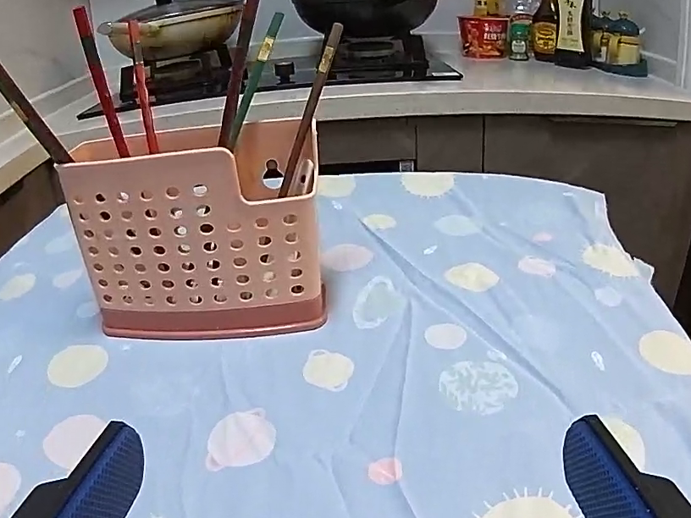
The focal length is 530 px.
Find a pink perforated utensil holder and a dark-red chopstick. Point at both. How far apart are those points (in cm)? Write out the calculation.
Pink perforated utensil holder: at (193, 249), depth ≈ 35.1 cm
Dark-red chopstick: at (80, 15), depth ≈ 25.5 cm
Difference in the image plane ≈ 14.7 cm
Depth difference = 35.1 - 25.5 = 9.6 cm
Total distance = sqrt(difference in the image plane^2 + depth difference^2) = sqrt(14.7^2 + 9.6^2) = 17.6 cm
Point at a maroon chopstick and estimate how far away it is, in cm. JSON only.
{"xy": [245, 35], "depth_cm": 29.3}
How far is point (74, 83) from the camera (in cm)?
113.5
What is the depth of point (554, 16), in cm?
107.9
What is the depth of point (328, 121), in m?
0.850
